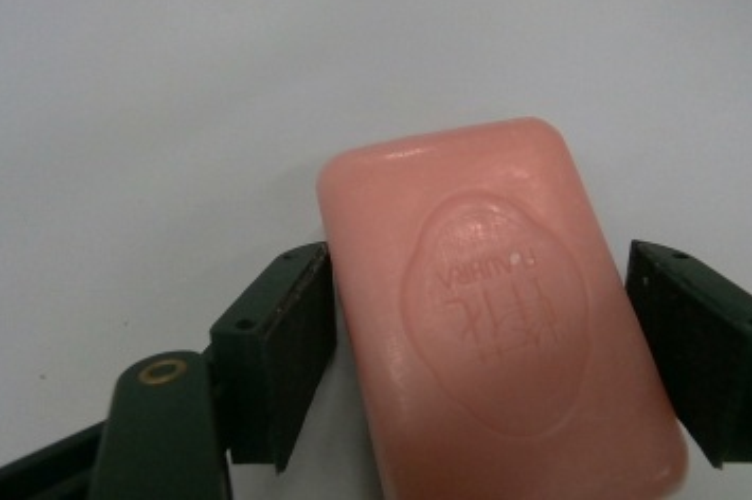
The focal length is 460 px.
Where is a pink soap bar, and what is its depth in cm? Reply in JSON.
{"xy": [520, 409], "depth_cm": 6.8}
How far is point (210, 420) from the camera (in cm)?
5.4
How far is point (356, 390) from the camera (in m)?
0.100
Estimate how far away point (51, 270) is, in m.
0.104
